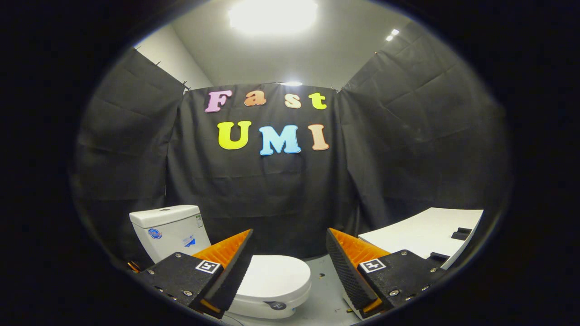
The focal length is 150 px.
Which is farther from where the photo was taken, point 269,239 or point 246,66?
point 246,66

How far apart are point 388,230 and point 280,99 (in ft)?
5.527

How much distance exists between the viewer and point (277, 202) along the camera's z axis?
120.3cm

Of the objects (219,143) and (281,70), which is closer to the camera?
(219,143)

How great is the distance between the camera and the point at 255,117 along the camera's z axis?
139.2cm

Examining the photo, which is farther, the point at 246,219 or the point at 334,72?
the point at 334,72

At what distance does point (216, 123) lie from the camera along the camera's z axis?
4.068ft

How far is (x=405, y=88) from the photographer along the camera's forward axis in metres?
0.632

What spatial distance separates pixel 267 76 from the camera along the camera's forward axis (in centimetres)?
252.2

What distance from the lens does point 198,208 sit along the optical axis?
57.9 centimetres

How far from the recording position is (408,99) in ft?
2.095

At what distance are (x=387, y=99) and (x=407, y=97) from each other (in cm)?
21.3

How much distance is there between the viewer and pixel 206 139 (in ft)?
3.768

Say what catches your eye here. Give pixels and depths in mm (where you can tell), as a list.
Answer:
- toilet (190, 235): 446 mm
- floor (324, 294)
- white board (421, 233)

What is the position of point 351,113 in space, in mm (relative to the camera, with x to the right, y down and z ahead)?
(594, -670, 1381)

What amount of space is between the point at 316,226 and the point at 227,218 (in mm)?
783

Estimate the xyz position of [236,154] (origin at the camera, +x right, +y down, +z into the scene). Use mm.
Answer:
(-503, -148, 1214)

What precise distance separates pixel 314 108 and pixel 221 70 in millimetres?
2571
